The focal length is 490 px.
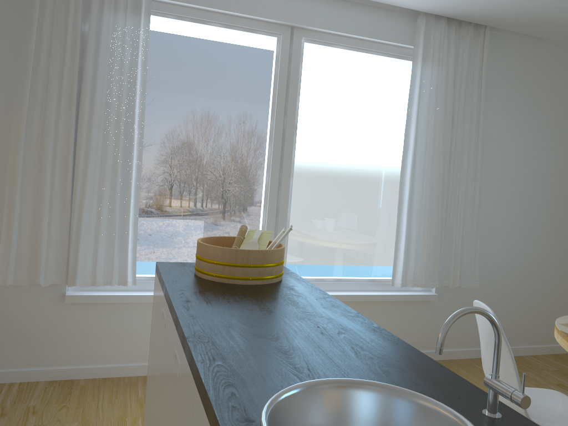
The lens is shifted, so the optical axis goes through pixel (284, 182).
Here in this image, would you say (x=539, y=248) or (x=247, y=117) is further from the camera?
(x=539, y=248)

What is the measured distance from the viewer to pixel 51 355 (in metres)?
3.05

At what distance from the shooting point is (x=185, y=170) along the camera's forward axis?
3.36 m

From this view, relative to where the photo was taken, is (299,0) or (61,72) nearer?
(61,72)

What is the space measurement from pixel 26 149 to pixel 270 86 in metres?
1.64

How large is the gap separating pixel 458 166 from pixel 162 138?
2279 mm

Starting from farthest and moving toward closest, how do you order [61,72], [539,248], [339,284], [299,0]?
[539,248], [339,284], [299,0], [61,72]

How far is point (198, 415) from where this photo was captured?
1.03m

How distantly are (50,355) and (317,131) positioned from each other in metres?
2.32

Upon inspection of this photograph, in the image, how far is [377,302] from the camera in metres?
3.78

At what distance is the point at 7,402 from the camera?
2739 mm

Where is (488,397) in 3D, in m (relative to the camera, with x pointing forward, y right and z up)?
(0.97, 0.41, -0.43)

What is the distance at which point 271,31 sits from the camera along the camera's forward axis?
3.49 metres

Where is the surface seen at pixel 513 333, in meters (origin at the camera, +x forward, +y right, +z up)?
(4.22, 1.98, -1.30)

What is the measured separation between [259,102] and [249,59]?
0.31 m

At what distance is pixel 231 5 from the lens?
3.33 meters

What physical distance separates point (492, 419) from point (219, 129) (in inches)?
108

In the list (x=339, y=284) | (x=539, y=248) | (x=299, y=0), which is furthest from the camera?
(x=539, y=248)

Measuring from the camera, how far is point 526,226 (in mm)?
4224

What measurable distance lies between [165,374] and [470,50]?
3377 millimetres

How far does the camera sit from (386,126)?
3852 millimetres

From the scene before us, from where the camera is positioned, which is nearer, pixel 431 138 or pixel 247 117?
pixel 247 117

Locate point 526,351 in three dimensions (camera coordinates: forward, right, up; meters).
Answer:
(4.26, 2.10, -1.48)
